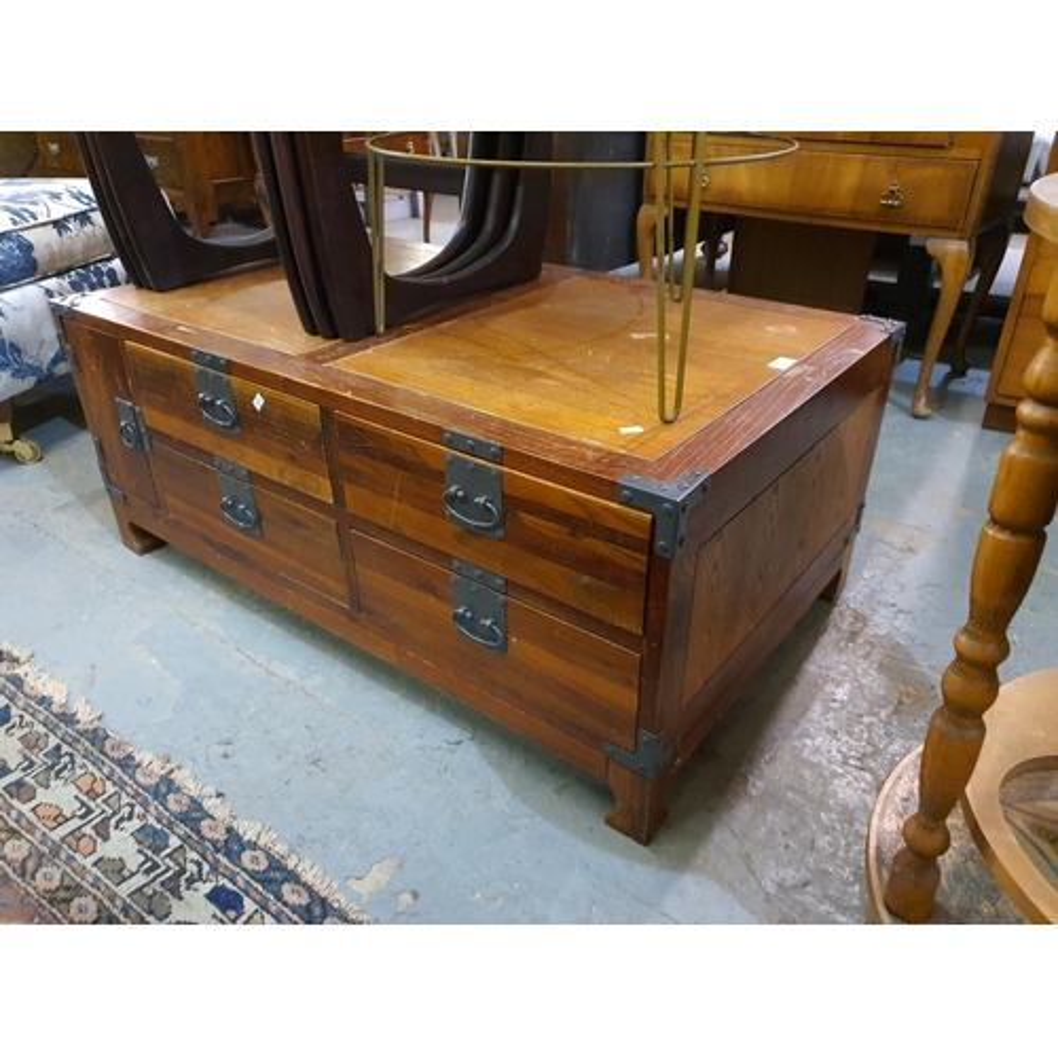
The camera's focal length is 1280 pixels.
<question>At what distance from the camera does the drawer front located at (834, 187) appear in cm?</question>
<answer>In this image, the depth of the drawer front located at (834, 187) is roughly 231 cm.</answer>
